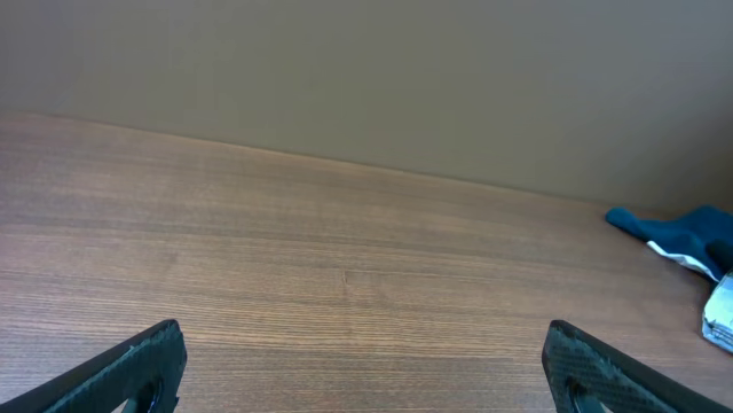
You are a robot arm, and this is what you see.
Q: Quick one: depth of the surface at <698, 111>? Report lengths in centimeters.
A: 67.1 centimeters.
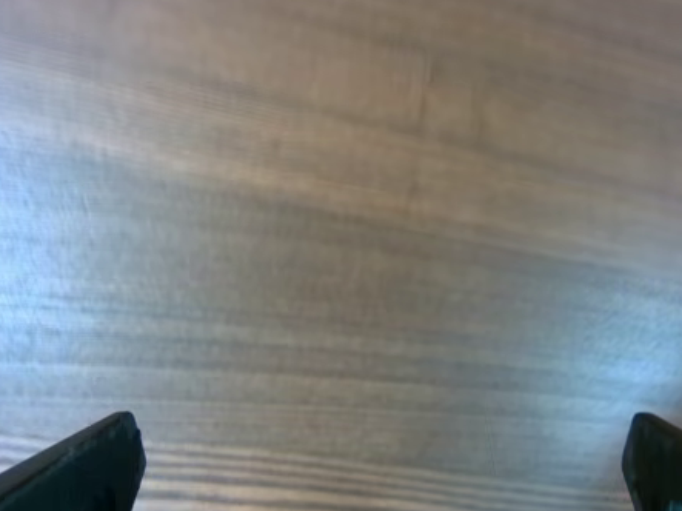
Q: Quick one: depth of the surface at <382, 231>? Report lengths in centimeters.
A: 25.9 centimeters.
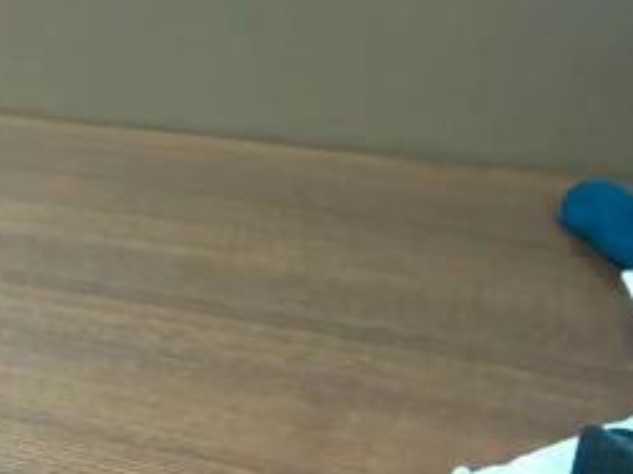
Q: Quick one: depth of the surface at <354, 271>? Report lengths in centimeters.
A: 49.3 centimeters.
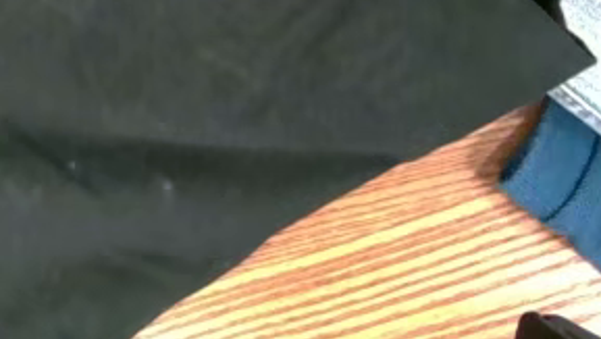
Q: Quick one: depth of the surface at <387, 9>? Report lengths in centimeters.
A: 22.2 centimeters.
